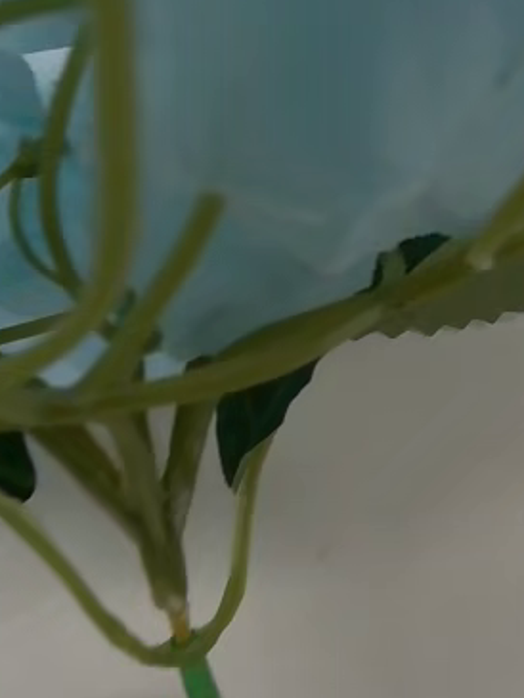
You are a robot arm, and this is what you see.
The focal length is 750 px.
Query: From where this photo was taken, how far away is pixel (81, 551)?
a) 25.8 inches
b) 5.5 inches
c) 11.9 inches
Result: b) 5.5 inches
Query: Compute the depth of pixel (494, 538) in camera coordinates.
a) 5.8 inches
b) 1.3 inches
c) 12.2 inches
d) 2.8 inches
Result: a) 5.8 inches
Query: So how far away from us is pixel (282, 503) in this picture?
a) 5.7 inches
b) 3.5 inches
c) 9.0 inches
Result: a) 5.7 inches
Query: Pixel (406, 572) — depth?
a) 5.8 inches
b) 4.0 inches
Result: a) 5.8 inches
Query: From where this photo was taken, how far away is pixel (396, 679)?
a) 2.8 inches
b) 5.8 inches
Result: b) 5.8 inches
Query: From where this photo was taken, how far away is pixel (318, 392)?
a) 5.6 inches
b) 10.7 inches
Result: a) 5.6 inches
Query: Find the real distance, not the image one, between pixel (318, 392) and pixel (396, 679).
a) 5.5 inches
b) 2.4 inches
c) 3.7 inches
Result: b) 2.4 inches
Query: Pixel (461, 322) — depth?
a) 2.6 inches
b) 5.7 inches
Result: b) 5.7 inches
